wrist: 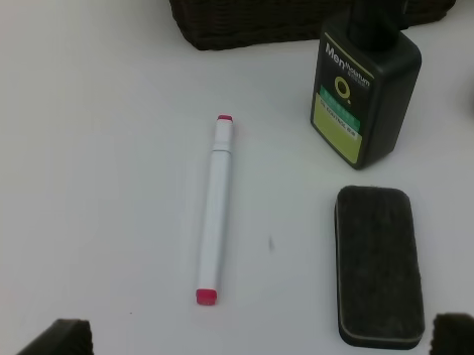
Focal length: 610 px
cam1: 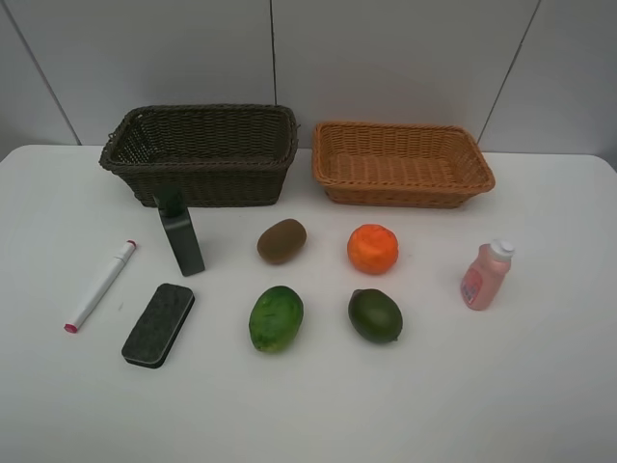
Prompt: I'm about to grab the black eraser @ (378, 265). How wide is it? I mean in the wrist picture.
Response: Just about 2.0 inches.

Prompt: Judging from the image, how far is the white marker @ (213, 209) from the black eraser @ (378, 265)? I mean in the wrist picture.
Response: Estimated: 4.6 inches.

